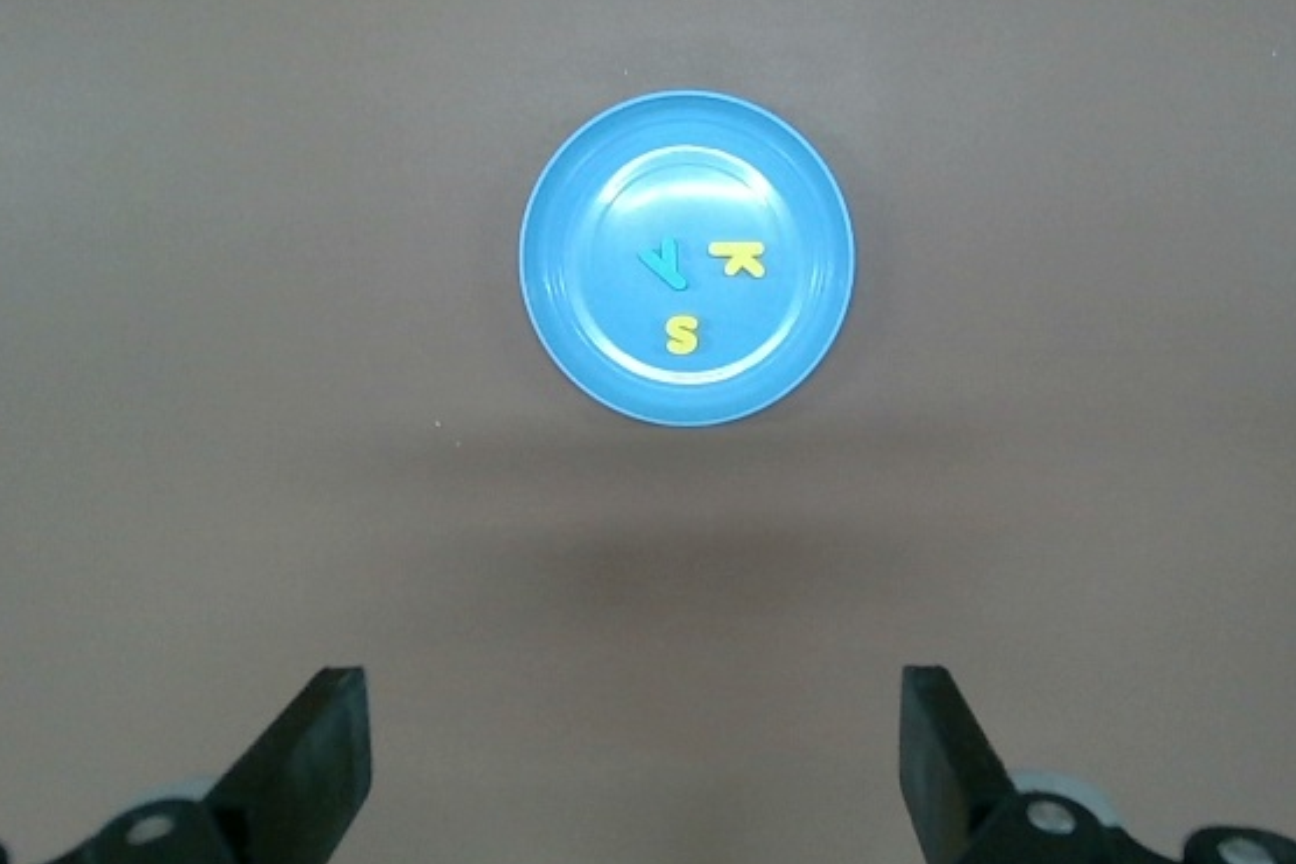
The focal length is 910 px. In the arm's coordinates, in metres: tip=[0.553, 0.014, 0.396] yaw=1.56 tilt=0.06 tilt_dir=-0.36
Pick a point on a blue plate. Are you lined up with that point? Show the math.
Blue plate: pixel (684, 224)
Going straight down, the gripper lands at: (691, 355)
Gap right in the image ≈ -0.003 m
Gap up in the image ≈ 0.079 m
Image right, in the arm's axes = (cos(yaw), sin(yaw)) = (cos(1.56), sin(1.56)) = (0.011, 1.000)
Image up, in the arm's axes = (-sin(yaw), cos(yaw)) = (-1.000, 0.011)
Move = gap right × image right + gap up × image up = -0.003 × (0.011, 1.000) + 0.079 × (-1.000, 0.011) = (-0.079, -0.002) m
Goal = tip + move = (0.553, 0.014) + (-0.079, -0.002) = (0.474, 0.012) m
Distance to move = √((-0.079)² + (-0.002)²) = 0.079 m
Lined up (within 0.02 m)? 0.079 ≥ 0.02, so no
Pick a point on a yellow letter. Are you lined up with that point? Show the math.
Yellow letter: pixel (684, 324)
Going straight down, the gripper lands at: (691, 355)
Gap right in the image ≈ -0.004 m
Gap up in the image ≈ 0.019 m
Image right, in the arm's axes = (cos(yaw), sin(yaw)) = (cos(1.56), sin(1.56)) = (0.011, 1.000)
Image up, in the arm's axes = (-sin(yaw), cos(yaw)) = (-1.000, 0.011)
Move = gap right × image right + gap up × image up = -0.004 × (0.011, 1.000) + 0.019 × (-1.000, 0.011) = (-0.019, -0.004) m
Goal = tip + move = (0.553, 0.014) + (-0.019, -0.004) = (0.534, 0.010) m
Distance to move = √((-0.019)² + (-0.004)²) = 0.019 m
Lined up (within 0.02 m)? 0.019 < 0.02, so yes
